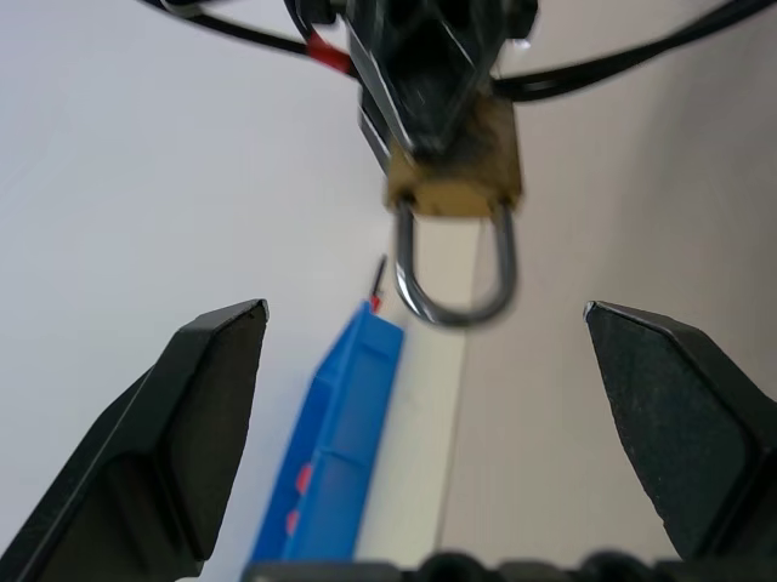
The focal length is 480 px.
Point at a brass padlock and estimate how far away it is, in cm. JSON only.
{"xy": [474, 182], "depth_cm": 8.6}
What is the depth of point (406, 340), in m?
0.52
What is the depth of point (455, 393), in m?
0.32
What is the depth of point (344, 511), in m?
0.42
